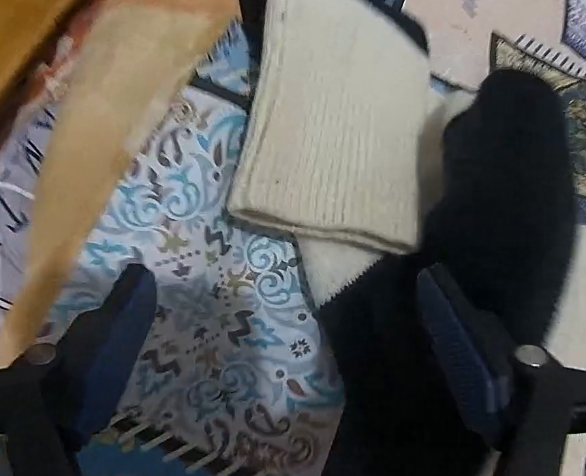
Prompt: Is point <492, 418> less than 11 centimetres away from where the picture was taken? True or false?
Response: True

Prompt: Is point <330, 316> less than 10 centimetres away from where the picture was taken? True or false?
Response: False

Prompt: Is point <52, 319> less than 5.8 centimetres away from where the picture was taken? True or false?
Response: False

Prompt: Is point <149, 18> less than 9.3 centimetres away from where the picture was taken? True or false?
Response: False

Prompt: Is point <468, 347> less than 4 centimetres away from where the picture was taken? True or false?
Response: False

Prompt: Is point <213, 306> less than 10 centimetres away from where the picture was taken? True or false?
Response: False

